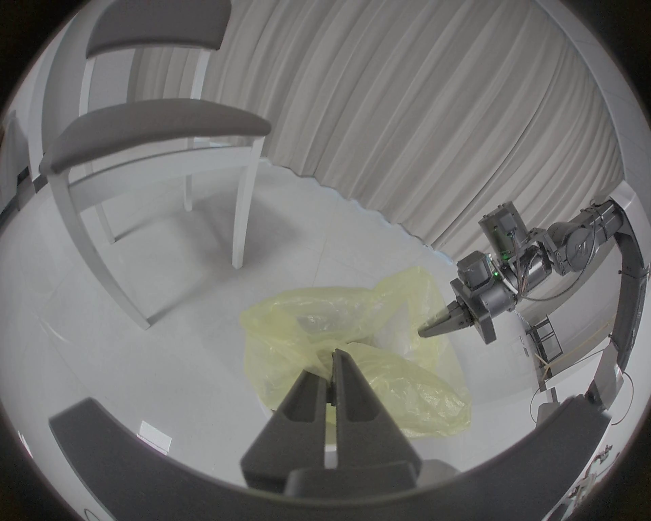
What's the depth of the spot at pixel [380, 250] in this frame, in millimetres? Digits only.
1028
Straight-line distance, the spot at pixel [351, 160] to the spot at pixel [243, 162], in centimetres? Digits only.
100.0
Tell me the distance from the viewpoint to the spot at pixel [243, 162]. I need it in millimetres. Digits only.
311
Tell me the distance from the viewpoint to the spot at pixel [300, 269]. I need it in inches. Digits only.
27.2
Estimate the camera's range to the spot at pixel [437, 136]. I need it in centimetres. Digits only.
88.6
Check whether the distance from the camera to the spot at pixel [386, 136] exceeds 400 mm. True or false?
true
